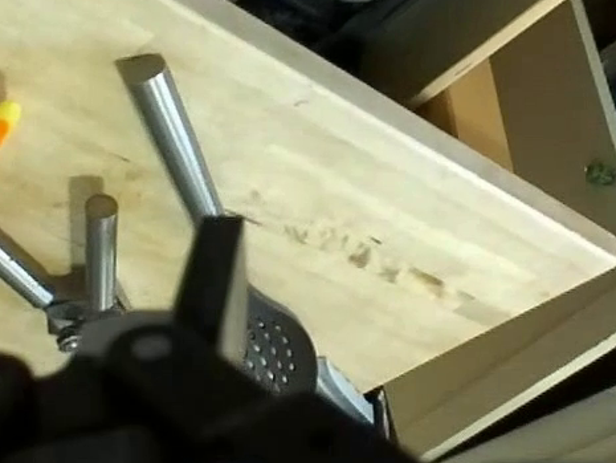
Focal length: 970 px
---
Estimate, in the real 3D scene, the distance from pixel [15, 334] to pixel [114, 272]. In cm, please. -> 15.1 cm
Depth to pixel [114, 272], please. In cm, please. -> 60.0 cm
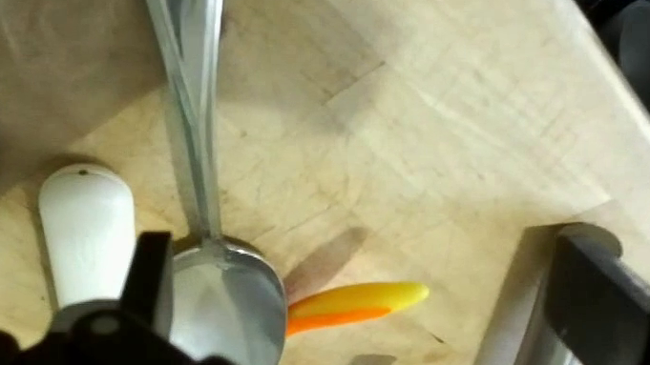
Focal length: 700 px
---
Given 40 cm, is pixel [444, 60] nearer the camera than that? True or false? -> True
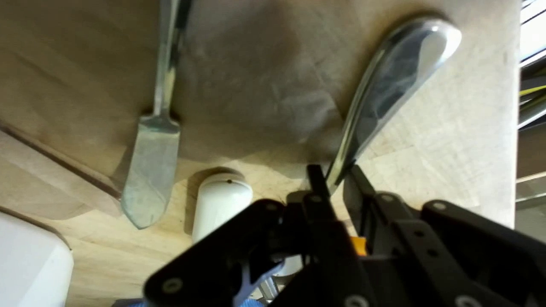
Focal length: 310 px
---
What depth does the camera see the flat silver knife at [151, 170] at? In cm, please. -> 15.0 cm
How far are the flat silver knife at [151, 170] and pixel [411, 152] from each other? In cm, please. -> 13.0 cm
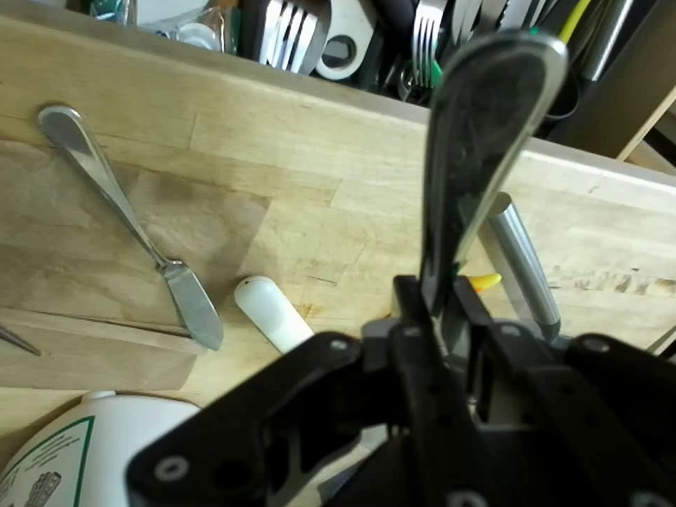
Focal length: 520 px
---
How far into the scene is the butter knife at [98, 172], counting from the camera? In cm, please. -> 26.3 cm
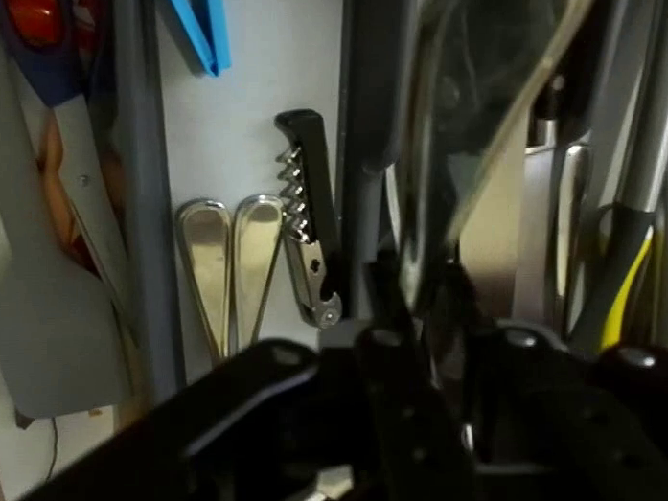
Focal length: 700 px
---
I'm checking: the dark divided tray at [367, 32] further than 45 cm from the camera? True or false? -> False
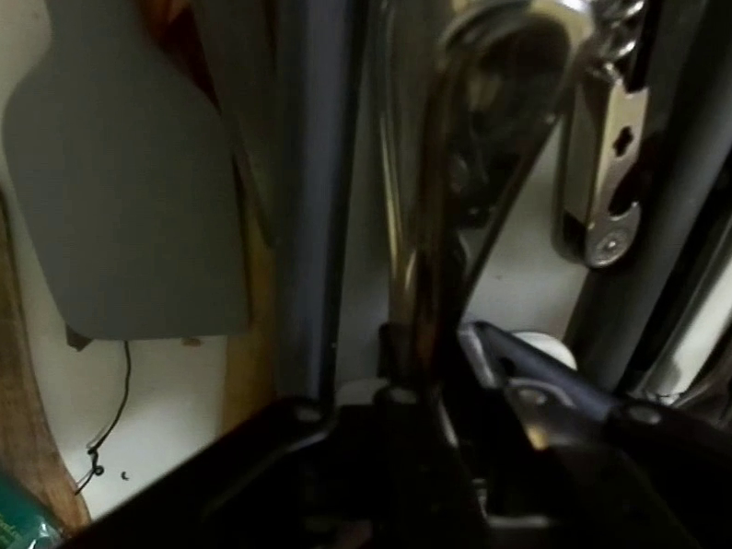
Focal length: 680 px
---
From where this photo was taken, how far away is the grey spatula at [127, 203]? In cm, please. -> 16.8 cm
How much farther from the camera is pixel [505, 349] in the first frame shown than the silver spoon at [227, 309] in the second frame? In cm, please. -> 89.2 cm
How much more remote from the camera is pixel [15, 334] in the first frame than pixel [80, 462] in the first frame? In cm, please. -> 59.4 cm
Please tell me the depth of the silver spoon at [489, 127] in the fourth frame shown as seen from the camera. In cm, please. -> 11.7 cm
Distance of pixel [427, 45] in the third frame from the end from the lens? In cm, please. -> 42.2 cm
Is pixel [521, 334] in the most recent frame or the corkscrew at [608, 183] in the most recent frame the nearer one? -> The corkscrew at [608, 183] in the most recent frame
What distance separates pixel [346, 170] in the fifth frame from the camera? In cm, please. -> 33.2 cm
